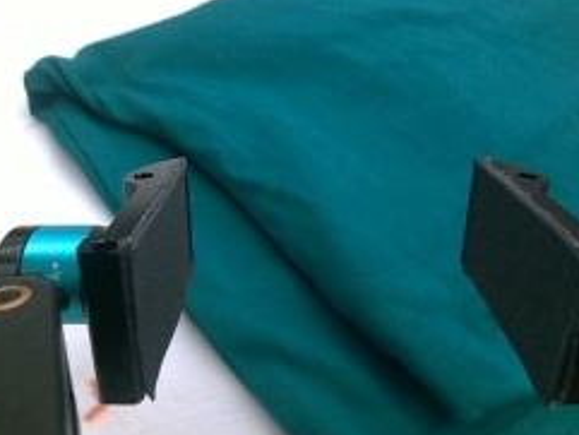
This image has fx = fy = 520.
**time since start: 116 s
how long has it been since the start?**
116 seconds

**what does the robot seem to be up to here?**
it seems to be getting ready to grab or fold a piece of cloth.

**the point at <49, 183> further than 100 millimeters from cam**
yes

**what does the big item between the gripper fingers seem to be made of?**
it looks like it's made of soft fabric.

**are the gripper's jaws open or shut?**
wide open

